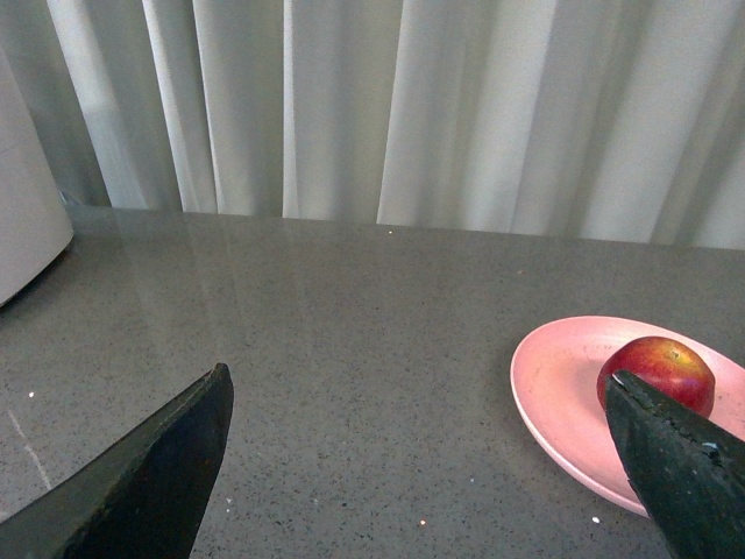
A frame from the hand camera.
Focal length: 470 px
<question>The apple at <664, 361> within 60 cm of the fingers' ends?</question>
<answer>Yes.</answer>
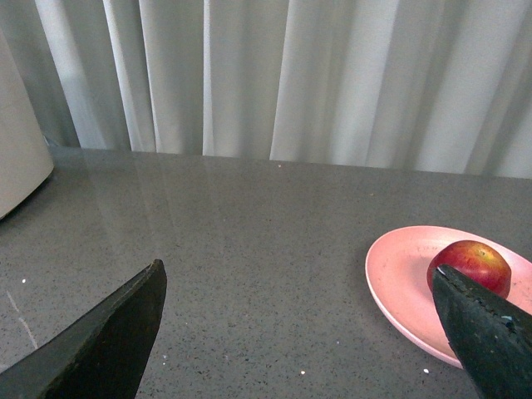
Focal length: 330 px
<question>The apple at <474, 258> within 21 cm of the fingers' ends?</question>
<answer>No.</answer>
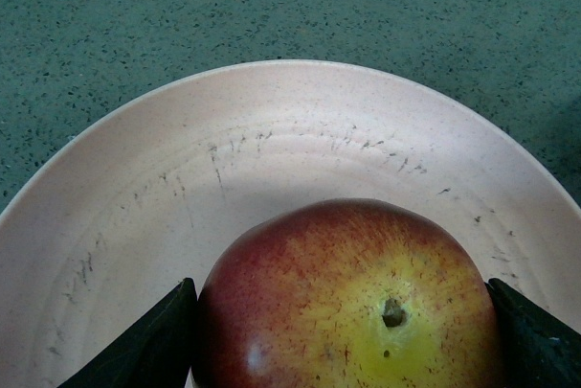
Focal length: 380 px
<question>The plate at <134, 210> within 18 cm of the fingers' ends?</question>
<answer>Yes.</answer>
